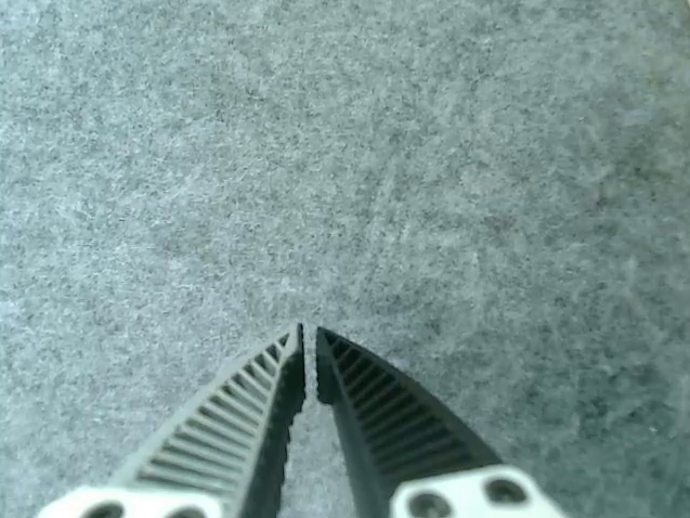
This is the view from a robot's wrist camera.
Let me know the depth of pixel <505, 100>. In cm, please.
16.5 centimetres
Tell me the distance from the viewpoint to pixel <638, 480>. In cm, please.
14.3 centimetres
Relative to the camera, is pixel <354, 385> farther off than pixel <132, 350>?
nope
Checking: how far is pixel <548, 423> from my camera right now, in cm?
14.8 centimetres
How far into the scene is pixel <147, 103>, counting from the camera, in cm?
18.2 centimetres
How far away does pixel <308, 473> sit from the point where this was shot, in cm?
15.3 centimetres
